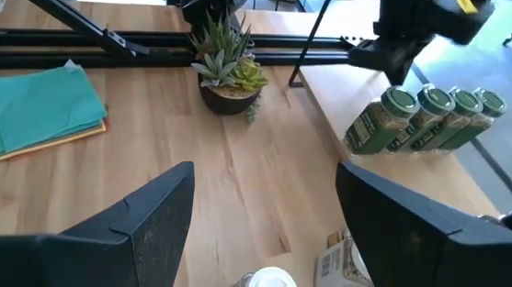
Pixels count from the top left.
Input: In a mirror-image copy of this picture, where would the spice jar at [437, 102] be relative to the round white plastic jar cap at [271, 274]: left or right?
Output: left
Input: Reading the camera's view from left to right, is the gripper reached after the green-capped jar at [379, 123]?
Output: no
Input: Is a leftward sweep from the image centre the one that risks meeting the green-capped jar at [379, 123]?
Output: no
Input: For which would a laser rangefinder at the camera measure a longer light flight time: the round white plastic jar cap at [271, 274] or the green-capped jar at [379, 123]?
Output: the green-capped jar
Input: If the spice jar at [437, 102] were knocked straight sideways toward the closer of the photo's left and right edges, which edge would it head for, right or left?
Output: right
